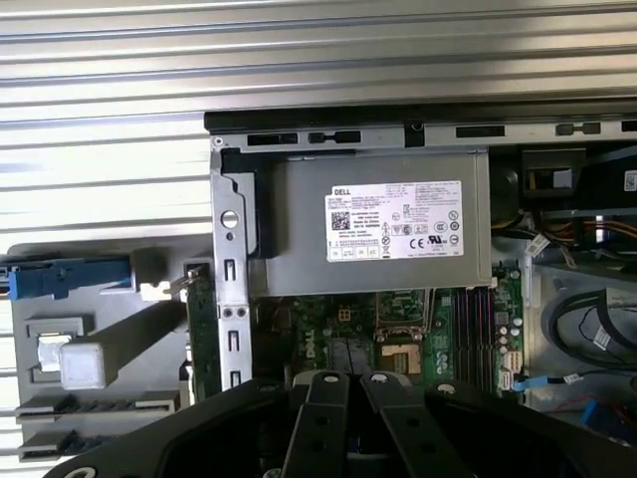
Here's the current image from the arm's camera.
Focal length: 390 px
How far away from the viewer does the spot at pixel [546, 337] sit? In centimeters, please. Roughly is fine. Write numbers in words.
Thirty-nine centimetres.
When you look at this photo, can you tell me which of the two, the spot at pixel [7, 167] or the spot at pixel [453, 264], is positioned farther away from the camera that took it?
The spot at pixel [7, 167].
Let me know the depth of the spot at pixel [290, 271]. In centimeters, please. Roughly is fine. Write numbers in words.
Twenty-two centimetres.
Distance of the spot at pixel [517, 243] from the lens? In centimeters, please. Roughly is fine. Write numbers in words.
Thirty-eight centimetres.
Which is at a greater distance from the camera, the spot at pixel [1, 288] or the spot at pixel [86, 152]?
The spot at pixel [86, 152].
